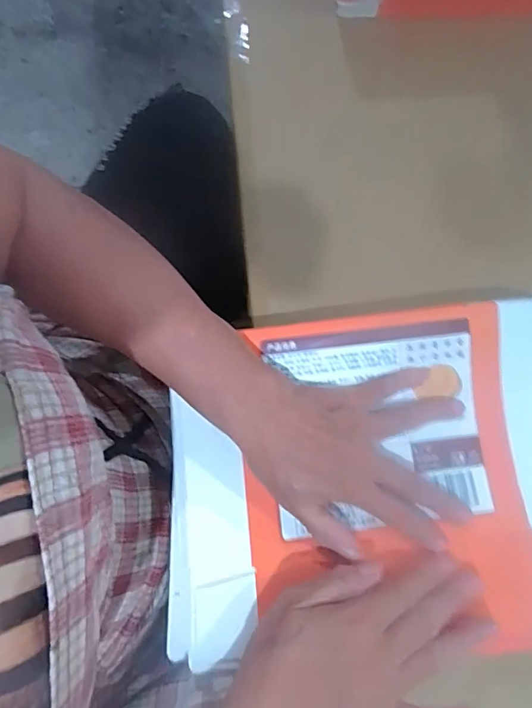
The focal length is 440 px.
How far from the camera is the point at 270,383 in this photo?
30.5cm

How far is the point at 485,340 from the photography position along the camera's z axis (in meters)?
0.331

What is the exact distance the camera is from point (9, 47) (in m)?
1.254

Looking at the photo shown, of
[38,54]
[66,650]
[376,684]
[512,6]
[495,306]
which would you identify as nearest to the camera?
[66,650]

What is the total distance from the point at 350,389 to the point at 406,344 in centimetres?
5.6

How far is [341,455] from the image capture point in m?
0.305

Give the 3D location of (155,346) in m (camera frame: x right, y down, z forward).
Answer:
(-0.070, -0.007, 0.287)

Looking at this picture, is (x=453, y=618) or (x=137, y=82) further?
(x=137, y=82)

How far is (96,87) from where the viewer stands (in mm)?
1263

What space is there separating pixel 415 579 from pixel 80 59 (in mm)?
1530

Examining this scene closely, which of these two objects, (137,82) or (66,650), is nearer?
(66,650)

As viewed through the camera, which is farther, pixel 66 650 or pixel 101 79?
pixel 101 79

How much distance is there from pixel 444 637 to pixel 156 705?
0.255 meters

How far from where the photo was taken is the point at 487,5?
17.61 inches

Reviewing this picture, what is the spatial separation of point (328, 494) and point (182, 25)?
5.087 feet

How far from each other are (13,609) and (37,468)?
0.155ft

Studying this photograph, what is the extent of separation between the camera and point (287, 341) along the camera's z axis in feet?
1.107

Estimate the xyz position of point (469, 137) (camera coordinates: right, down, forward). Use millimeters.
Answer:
(227, -241, 449)

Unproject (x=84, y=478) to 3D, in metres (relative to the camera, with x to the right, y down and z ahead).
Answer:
(-0.081, 0.055, 0.209)

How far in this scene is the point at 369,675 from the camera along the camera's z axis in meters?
0.267

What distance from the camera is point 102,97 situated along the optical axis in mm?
1276

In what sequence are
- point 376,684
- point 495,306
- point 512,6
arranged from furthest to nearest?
point 512,6 → point 495,306 → point 376,684

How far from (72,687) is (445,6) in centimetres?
64.8
